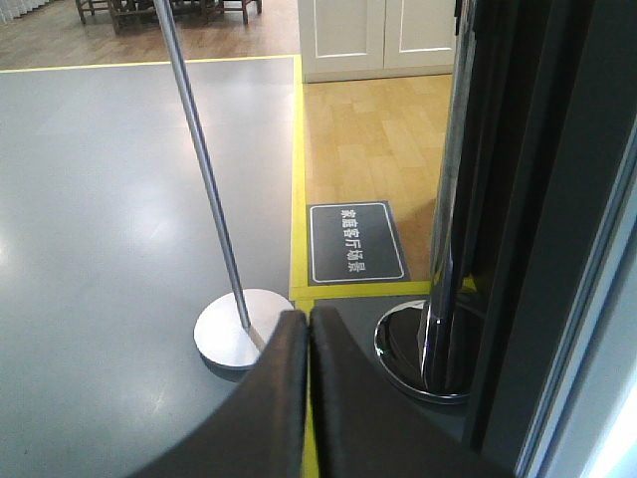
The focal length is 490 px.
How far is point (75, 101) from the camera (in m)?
2.88
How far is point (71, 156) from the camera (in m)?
2.27
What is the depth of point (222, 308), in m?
1.32
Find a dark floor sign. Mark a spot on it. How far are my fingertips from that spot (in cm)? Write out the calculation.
Where the fingertips would meet: at (307, 341), depth ~ 12.0 cm
Dark floor sign: at (357, 243), depth ~ 161.1 cm
Forward = object depth - fingertip depth = 161.1 - 12.0 = 149.1 cm
Right of the fingertips ~ 16.9 cm
Down from the fingertips ~ 5.2 cm
Straight-line distance = sqrt(forward**2 + right**2 + down**2) = sqrt(149.1**2 + 16.9**2 + 5.2**2) = 150.1 cm
